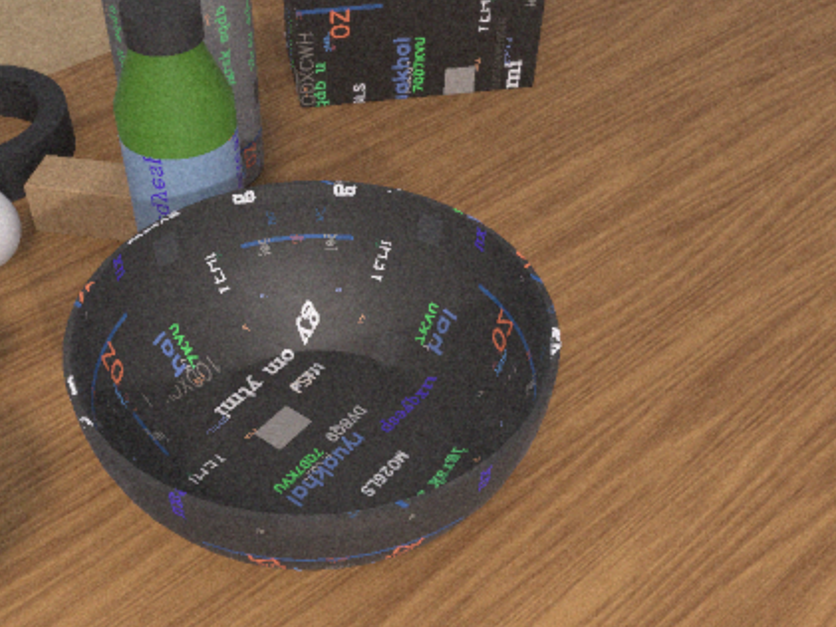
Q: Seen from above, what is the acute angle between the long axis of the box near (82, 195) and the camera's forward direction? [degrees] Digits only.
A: 83
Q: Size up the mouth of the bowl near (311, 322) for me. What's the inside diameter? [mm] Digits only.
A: 161
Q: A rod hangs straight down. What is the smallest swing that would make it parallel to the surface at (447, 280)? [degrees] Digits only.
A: 22
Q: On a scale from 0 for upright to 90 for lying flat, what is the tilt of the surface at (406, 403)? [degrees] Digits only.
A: 90
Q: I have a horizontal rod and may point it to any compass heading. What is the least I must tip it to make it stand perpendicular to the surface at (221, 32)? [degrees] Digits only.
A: 0
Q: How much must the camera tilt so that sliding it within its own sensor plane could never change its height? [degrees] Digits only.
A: 48
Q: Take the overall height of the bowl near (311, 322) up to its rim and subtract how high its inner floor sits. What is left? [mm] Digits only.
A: 62
